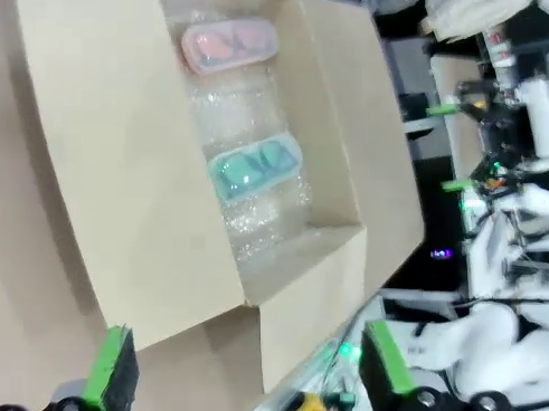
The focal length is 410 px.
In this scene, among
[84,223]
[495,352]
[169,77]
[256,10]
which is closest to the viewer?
[84,223]

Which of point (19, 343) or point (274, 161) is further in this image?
point (274, 161)

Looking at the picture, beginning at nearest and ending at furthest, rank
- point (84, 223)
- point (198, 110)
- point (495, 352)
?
1. point (84, 223)
2. point (198, 110)
3. point (495, 352)

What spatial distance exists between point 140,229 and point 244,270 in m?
0.175

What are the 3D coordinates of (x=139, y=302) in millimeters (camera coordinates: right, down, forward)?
(-113, 81, 321)

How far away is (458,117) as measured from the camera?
189.4 cm

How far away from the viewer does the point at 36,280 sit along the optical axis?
32.1 cm

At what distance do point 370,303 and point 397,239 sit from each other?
254 mm

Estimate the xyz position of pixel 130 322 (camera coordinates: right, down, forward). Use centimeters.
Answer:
(-12.0, 9.8, 31.6)

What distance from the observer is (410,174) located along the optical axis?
38.70 inches

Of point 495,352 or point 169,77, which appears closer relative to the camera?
point 169,77

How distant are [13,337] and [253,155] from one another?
1.148 feet

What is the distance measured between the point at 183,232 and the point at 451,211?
180.6cm

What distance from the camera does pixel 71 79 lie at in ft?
0.955

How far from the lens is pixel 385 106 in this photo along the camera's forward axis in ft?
2.951

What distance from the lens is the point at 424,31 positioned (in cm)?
196.8

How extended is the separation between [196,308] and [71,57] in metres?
0.245

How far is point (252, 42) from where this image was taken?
1.715ft

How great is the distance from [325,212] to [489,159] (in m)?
0.250

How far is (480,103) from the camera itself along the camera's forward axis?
1.464 feet

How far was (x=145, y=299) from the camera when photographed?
1.063ft

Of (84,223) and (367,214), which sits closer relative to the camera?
(84,223)

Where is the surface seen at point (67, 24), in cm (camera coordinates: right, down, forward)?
(-17.2, -15.7, 28.9)
